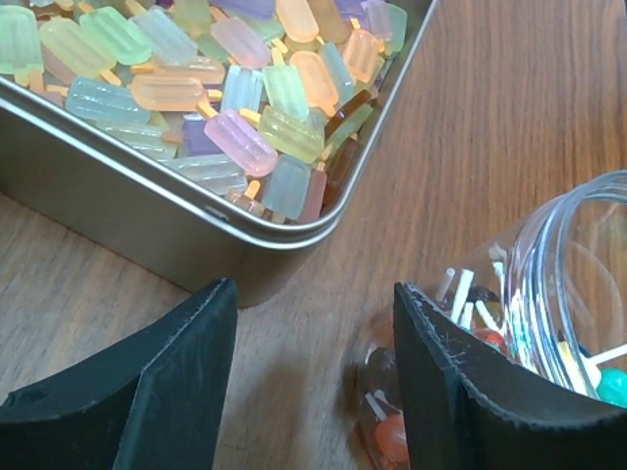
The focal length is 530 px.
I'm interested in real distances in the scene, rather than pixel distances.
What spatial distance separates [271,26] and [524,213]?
0.479 feet

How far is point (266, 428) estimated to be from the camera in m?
0.17

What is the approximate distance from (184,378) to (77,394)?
25 millimetres

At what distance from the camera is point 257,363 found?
0.18 metres

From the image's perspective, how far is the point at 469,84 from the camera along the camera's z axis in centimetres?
27.5

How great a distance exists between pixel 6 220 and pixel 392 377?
0.13 metres

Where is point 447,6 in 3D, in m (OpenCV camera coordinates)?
(0.079, -0.134, 0.298)

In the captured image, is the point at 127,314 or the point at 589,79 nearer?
the point at 127,314

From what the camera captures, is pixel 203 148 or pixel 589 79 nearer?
pixel 203 148

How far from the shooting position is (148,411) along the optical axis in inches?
3.16

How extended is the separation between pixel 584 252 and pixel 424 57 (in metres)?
0.13

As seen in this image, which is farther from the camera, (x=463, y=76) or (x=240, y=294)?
(x=463, y=76)

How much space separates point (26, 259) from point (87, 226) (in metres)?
0.02

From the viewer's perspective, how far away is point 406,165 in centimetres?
23.5

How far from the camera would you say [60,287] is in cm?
16.6

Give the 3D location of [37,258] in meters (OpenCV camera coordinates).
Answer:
(-0.085, 0.007, 0.168)

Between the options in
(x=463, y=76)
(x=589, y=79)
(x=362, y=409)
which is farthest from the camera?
(x=589, y=79)

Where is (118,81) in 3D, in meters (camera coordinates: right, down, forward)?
(-0.071, -0.056, 0.194)

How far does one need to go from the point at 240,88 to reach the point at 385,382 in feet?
0.40

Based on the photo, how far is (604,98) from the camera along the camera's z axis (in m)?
0.32

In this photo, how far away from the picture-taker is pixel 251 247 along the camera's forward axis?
0.14m

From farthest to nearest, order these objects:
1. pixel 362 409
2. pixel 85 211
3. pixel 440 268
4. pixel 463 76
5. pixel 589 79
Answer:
pixel 589 79 → pixel 463 76 → pixel 440 268 → pixel 362 409 → pixel 85 211

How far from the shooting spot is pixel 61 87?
0.609 ft
